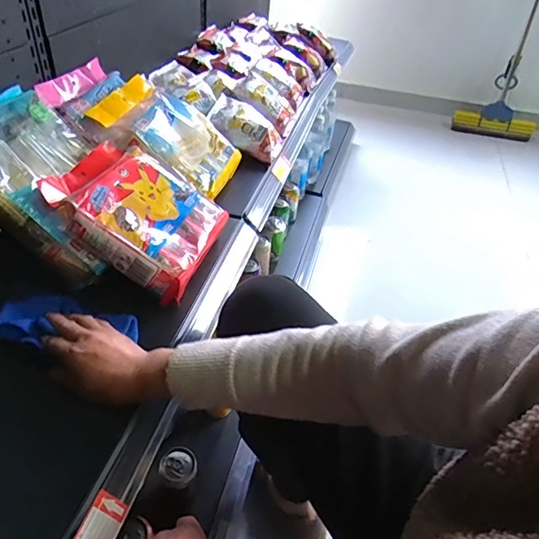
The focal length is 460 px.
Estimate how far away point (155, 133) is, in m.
0.791
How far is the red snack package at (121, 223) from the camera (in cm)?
67.2
